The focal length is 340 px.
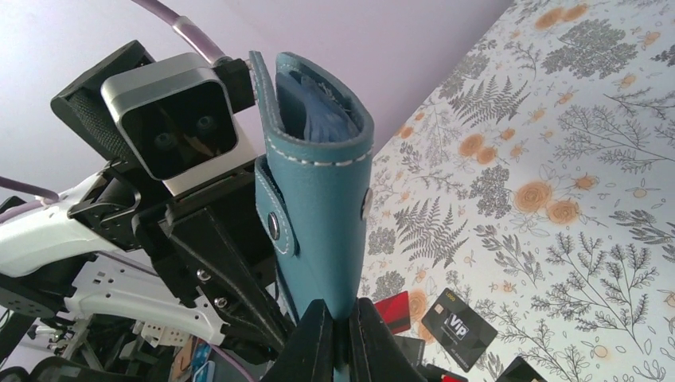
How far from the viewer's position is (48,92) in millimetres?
557

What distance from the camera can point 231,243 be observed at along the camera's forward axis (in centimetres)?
15.1

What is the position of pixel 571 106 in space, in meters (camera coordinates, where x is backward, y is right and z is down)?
(-0.417, 0.286, -0.108)

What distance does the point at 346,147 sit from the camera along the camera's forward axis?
2.38 inches

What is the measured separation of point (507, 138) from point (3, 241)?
592 millimetres

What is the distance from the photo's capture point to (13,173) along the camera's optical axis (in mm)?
602

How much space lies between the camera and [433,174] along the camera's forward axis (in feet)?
1.794

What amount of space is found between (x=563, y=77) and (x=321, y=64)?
0.392m

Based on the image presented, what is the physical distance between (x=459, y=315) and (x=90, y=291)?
44.1cm

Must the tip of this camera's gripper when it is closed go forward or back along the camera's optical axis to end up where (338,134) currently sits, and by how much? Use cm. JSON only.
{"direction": "back", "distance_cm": 2.3}

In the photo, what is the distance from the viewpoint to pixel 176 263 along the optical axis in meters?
0.186

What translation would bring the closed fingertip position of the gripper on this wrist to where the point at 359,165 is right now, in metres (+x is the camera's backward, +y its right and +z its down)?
(0.032, 0.002, -0.039)

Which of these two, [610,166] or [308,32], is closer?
[610,166]

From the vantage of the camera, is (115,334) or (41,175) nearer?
(41,175)

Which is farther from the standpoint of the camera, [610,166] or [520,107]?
[520,107]

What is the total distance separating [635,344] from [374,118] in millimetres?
550

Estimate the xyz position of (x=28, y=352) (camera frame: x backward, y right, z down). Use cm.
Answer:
(-337.5, -309.1, 157.2)

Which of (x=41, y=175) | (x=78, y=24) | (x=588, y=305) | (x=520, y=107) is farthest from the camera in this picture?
(x=41, y=175)

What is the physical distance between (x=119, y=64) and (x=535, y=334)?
0.390 meters

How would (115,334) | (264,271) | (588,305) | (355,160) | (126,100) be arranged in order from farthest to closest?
(115,334) → (588,305) → (264,271) → (126,100) → (355,160)

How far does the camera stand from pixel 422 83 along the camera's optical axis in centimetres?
69.8

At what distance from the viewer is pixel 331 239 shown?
0.071m

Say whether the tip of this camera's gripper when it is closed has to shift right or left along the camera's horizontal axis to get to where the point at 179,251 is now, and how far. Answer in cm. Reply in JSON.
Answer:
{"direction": "left", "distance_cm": 7.5}

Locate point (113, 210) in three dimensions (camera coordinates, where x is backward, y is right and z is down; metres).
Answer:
(-0.250, -0.167, 0.012)

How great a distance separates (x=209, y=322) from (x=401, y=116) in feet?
1.727

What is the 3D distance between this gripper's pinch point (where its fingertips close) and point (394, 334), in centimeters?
38.3

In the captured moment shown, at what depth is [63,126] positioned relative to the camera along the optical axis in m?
0.583
